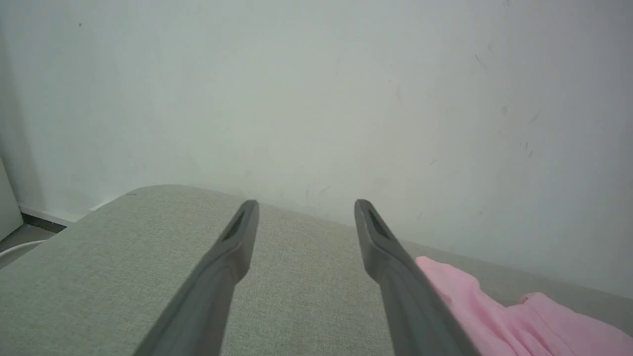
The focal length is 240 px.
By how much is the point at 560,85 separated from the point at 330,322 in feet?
1.873

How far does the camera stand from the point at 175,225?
1.064 ft

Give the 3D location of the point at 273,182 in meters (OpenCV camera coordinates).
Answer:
(-0.101, -0.014, 0.568)

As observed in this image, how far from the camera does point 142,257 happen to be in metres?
0.265

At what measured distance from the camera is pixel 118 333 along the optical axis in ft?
0.623

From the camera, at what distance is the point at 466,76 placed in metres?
0.435

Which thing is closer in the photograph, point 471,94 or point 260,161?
point 471,94

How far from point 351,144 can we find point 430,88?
179 millimetres

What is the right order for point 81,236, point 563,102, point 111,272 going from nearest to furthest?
point 111,272
point 81,236
point 563,102

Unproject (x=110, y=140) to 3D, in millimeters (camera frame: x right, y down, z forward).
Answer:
(-496, -114, 567)

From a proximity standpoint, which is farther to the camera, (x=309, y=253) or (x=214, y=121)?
(x=214, y=121)

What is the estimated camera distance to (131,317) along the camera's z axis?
20.3cm

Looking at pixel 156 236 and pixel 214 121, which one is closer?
pixel 156 236

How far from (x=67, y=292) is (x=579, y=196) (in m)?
0.864

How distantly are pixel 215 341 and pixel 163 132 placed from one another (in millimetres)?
601

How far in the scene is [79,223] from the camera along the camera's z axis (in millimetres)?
308

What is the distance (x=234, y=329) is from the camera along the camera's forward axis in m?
0.211

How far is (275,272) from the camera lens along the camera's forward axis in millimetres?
281

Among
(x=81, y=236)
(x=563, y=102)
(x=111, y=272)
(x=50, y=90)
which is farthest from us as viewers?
(x=50, y=90)

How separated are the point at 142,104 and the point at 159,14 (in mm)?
186

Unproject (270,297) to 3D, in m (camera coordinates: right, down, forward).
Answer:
(-0.047, 0.113, 0.248)

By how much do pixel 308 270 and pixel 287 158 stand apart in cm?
30.0

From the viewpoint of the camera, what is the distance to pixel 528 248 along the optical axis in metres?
0.572
